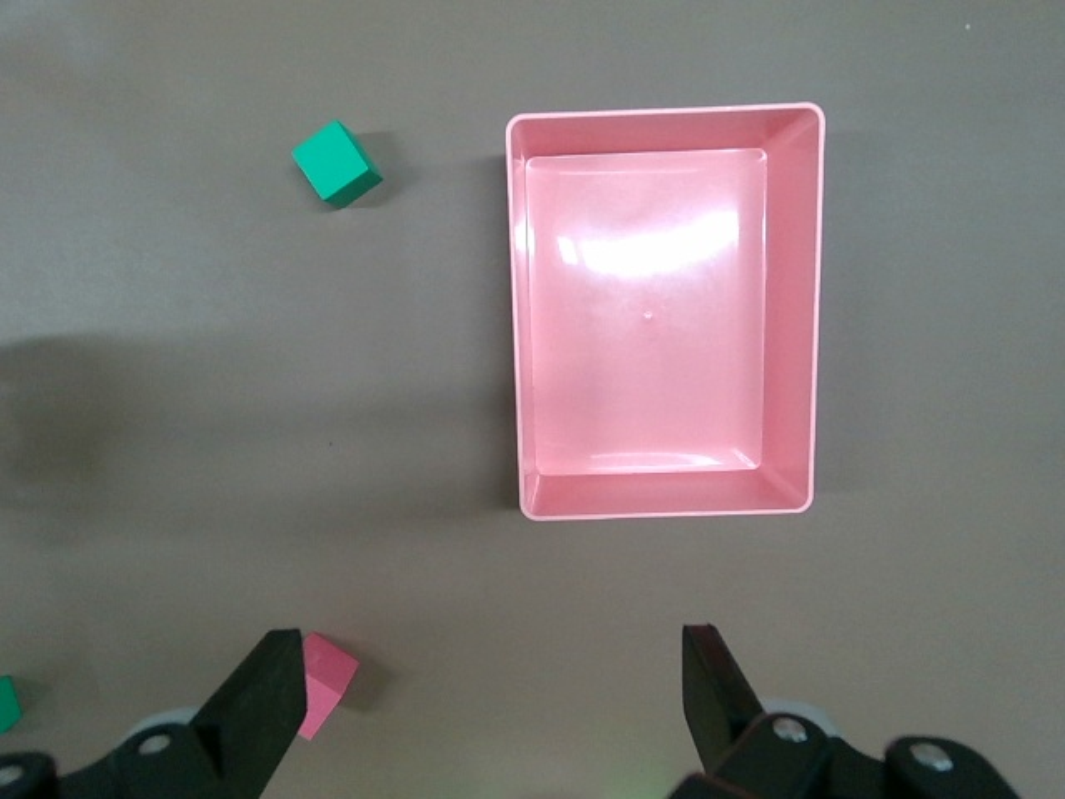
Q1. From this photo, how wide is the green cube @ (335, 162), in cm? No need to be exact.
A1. 5

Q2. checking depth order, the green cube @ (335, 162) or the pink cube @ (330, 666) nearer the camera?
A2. green cube

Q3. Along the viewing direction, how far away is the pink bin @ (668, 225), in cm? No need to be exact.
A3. 58

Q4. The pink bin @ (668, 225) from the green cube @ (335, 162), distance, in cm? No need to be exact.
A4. 30

